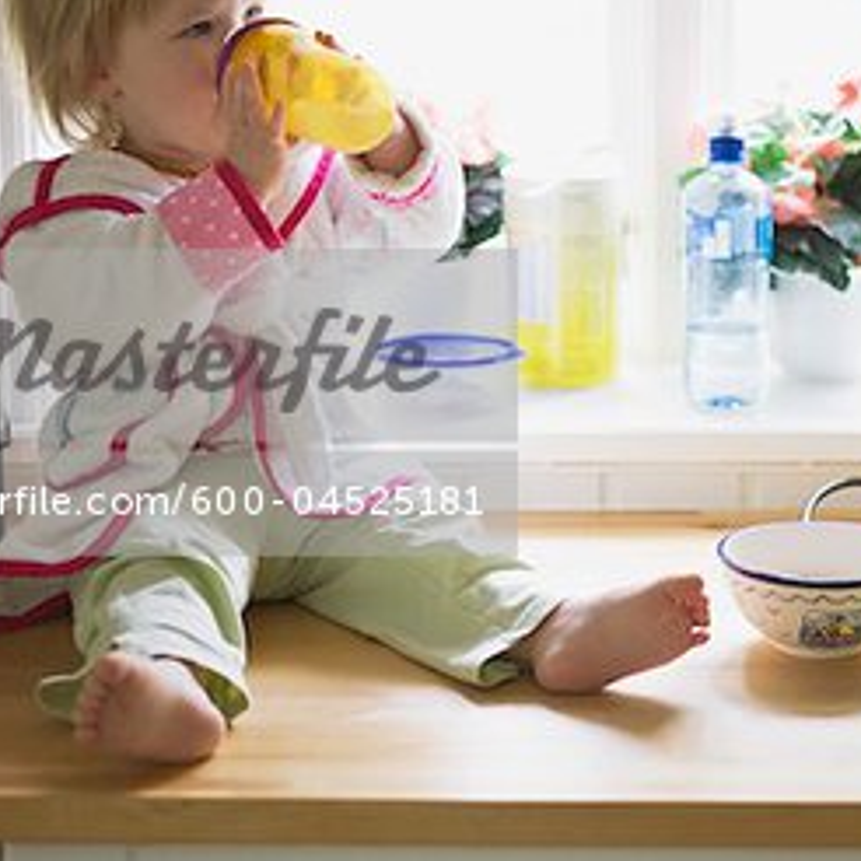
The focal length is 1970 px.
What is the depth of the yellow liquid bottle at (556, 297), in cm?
185.2
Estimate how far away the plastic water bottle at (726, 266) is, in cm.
179.3
